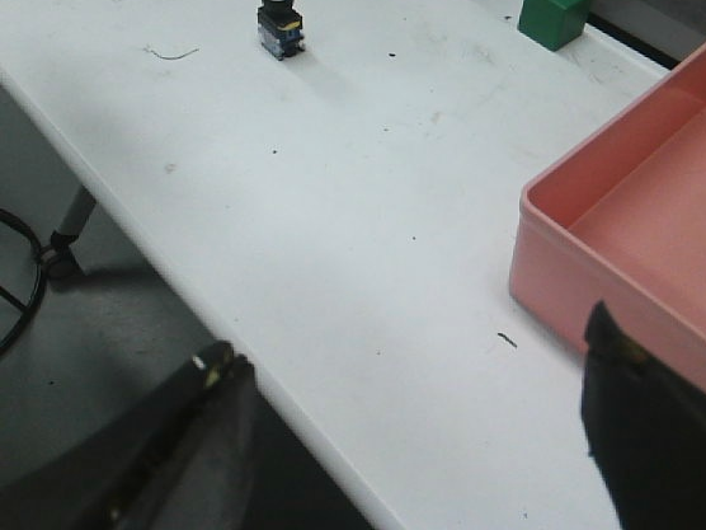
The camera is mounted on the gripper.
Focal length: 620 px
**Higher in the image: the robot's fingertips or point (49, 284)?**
In the image, point (49, 284) appears higher than the robot's fingertips.

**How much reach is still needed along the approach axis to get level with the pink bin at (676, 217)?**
36.3 cm.

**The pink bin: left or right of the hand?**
Right, no doubt.

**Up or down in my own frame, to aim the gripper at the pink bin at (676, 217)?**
Move down.

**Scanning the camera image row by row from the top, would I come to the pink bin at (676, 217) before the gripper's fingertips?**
Yes.

